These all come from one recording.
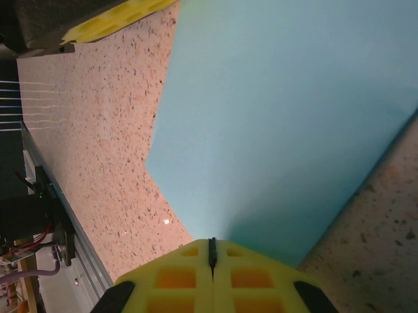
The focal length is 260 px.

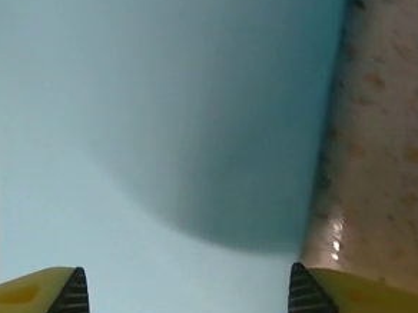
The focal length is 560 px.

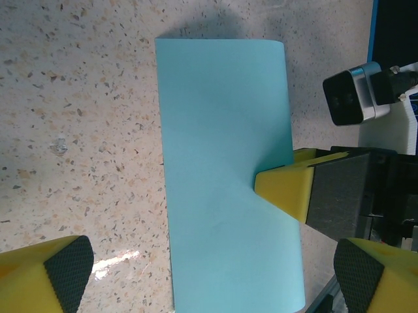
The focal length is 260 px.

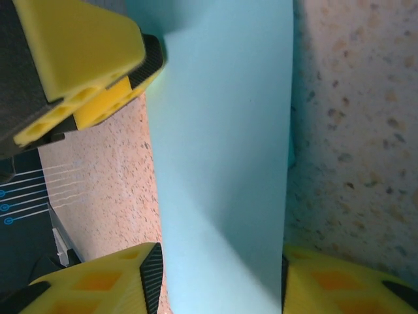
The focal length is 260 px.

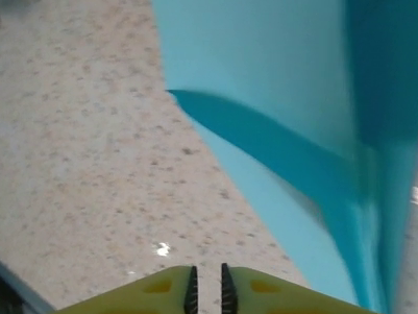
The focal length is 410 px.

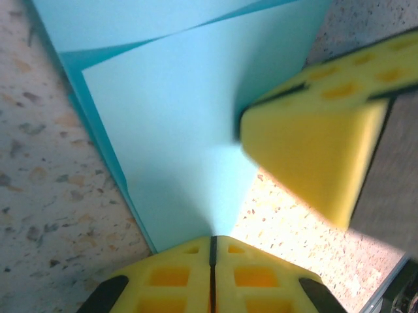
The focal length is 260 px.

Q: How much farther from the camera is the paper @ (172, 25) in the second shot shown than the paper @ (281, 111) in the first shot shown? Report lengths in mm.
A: 24 mm
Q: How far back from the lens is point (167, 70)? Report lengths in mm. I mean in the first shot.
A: 127 mm
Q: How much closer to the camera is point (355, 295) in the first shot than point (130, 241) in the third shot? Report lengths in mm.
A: 85 mm
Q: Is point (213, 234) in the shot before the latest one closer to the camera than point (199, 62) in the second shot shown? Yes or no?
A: no
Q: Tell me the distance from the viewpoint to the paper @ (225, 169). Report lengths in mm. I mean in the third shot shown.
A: 178 mm
